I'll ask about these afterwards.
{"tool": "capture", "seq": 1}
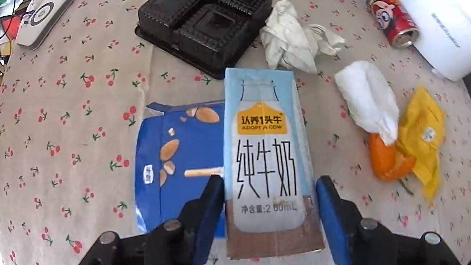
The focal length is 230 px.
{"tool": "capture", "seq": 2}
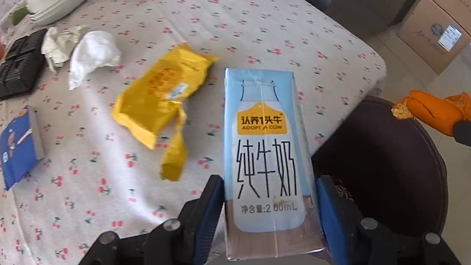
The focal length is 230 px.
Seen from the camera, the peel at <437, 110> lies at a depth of 14.4 cm.
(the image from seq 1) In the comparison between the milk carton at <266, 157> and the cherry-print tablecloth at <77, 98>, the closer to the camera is the milk carton.
